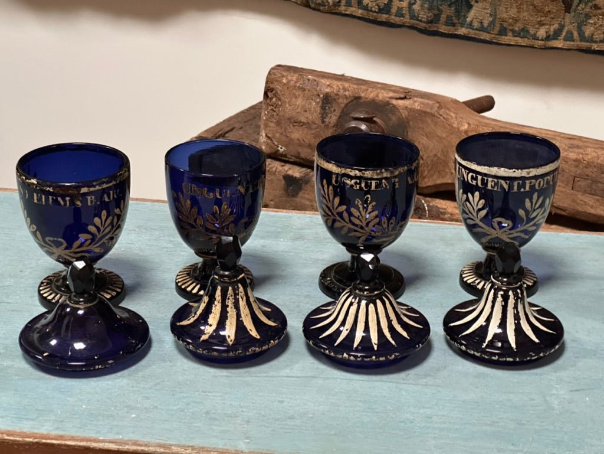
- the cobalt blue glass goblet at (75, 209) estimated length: 11.8 centimeters.
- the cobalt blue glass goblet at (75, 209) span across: 7.9 centimeters.
